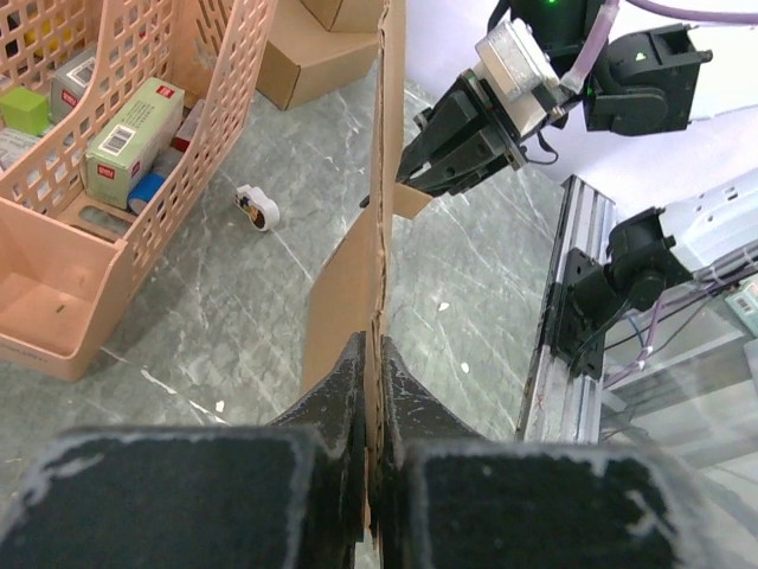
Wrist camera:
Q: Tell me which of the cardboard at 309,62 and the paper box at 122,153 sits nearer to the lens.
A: The paper box.
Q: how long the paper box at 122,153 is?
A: 123 millimetres.
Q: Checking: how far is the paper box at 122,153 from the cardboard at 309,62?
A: 259 millimetres.
